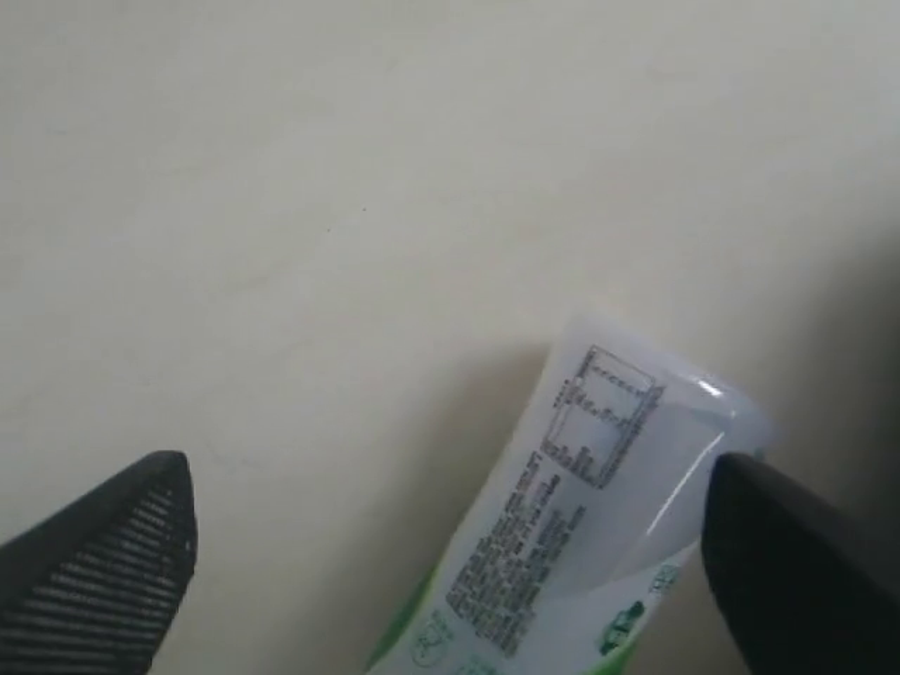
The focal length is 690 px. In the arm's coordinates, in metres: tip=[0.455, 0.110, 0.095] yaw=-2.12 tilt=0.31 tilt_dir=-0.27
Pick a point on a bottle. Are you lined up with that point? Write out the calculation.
Bottle: pixel (591, 519)
Where the gripper would land: (476, 383)
Gap right in the image ≈ 0.032 m
Gap up in the image ≈ -0.024 m
Image right, in the arm's axes = (cos(yaw), sin(yaw)) = (cos(-2.12), sin(-2.12)) = (-0.522, -0.853)
Image up, in the arm's axes = (-sin(yaw), cos(yaw)) = (0.853, -0.522)
Move = gap right × image right + gap up × image up = 0.032 × (-0.522, -0.853) + (-0.024) × (0.853, -0.522) = (-0.037, -0.015) m
New position = tip + move = (0.455, 0.110) + (-0.037, -0.015) = (0.418, 0.095) m
Length of the move = √((-0.037)² + (-0.015)²) = 0.040 m
Lined up (within 0.02 m)? 0.040 ≥ 0.02, so no
